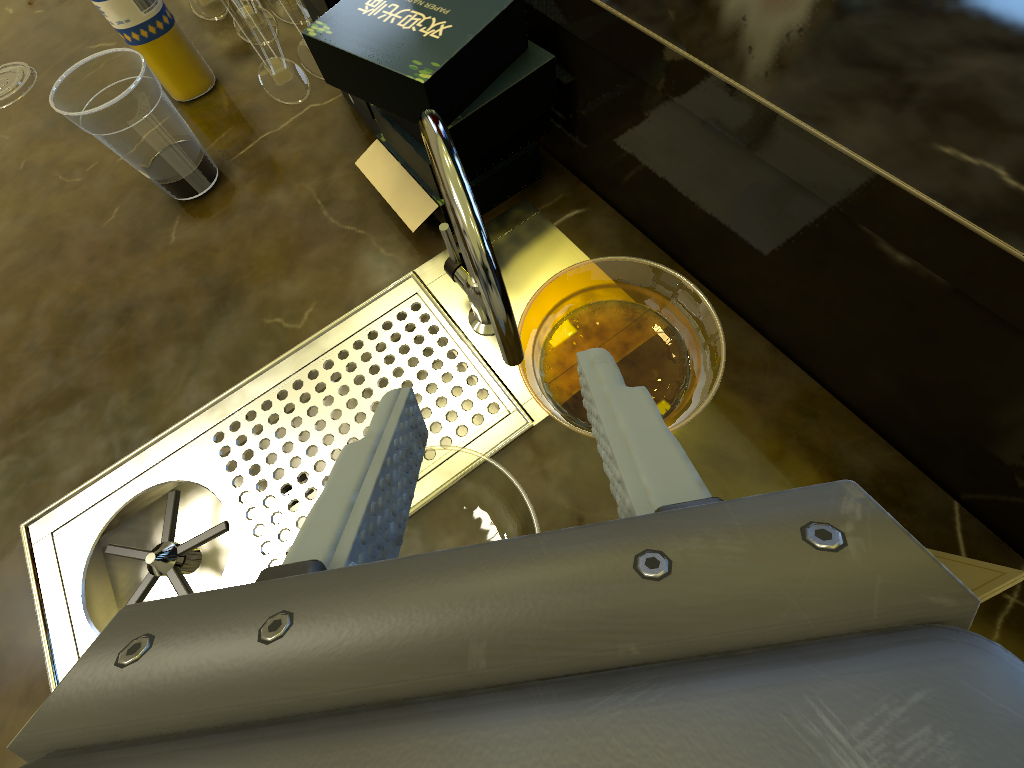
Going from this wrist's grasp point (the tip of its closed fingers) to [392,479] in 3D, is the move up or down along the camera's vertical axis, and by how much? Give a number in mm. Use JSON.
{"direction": "down", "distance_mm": 21}

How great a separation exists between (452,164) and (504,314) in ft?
0.196

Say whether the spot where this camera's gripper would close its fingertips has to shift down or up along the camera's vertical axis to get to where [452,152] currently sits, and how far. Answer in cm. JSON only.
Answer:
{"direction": "up", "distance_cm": 9.2}

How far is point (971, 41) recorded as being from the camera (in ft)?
0.806

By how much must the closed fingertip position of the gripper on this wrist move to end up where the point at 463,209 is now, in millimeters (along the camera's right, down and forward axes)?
(-14, -69, 16)

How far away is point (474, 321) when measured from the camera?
39.4cm

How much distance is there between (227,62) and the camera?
24.21 inches

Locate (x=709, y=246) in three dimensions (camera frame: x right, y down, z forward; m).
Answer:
(0.157, -0.109, 0.358)

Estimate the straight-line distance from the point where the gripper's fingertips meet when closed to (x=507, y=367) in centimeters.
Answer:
22.8

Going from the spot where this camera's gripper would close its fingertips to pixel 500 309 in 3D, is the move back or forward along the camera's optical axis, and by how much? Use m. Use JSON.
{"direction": "forward", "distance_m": 0.031}

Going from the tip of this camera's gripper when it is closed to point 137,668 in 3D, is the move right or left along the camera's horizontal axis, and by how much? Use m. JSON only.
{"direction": "left", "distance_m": 0.045}

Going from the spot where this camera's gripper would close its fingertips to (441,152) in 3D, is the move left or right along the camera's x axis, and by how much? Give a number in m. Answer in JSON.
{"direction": "left", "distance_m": 0.023}

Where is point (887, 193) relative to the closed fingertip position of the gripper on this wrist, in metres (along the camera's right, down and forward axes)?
(0.191, -0.098, 0.071)

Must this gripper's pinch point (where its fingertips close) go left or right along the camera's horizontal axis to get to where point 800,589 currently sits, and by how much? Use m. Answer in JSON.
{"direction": "right", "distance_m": 0.036}

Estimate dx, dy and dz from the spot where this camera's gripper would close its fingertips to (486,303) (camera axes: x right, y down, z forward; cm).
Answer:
(-0.6, -3.6, 3.1)

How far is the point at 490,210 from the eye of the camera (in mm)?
452

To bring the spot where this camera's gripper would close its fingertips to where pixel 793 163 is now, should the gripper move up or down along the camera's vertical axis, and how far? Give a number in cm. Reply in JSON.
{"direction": "up", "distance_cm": 12.9}

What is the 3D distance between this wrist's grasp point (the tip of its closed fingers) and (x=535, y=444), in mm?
206
